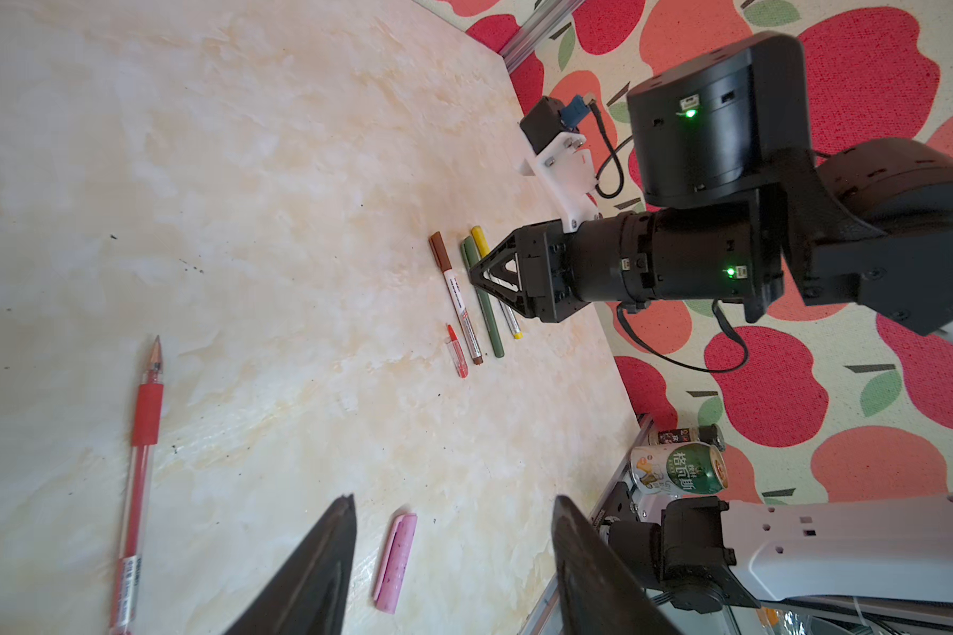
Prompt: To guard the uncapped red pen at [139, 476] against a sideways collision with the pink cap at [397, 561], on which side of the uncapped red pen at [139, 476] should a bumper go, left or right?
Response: right

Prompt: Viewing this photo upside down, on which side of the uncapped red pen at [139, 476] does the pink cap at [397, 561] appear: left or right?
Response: left

